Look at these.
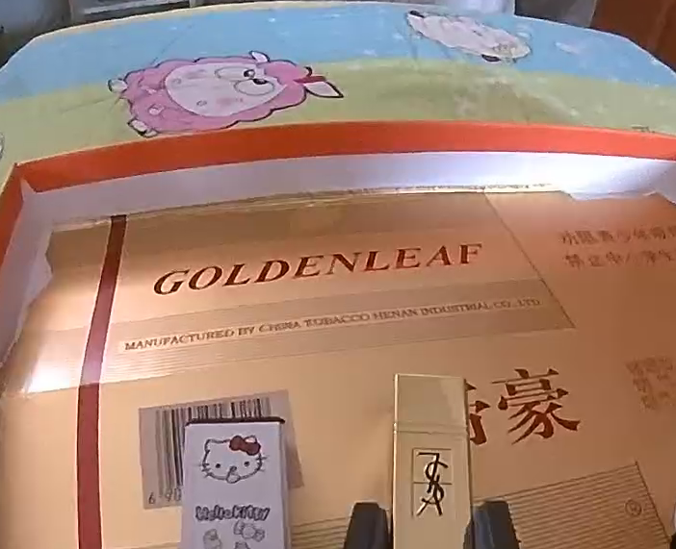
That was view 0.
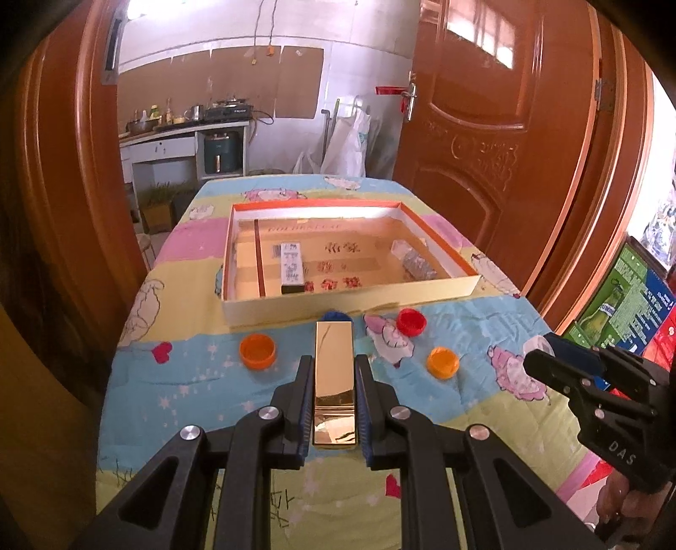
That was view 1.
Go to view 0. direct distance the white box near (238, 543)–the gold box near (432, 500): 0.044 meters
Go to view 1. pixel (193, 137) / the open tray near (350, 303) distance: 1.662 meters
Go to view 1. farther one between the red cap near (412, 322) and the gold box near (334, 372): the red cap
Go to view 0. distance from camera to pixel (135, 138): 0.279 meters
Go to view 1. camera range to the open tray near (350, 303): 0.254 meters
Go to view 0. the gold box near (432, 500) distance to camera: 0.120 meters
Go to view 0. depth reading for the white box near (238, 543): 0.116 meters
